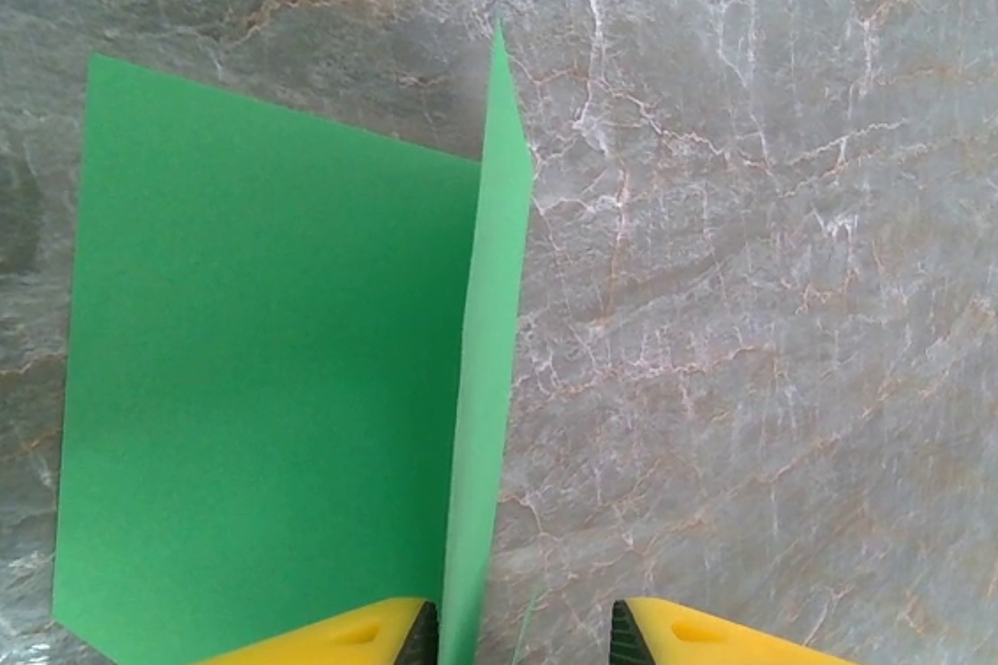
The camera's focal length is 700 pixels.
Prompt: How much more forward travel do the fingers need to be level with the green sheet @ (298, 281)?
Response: 6 cm

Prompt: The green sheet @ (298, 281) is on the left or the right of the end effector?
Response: left

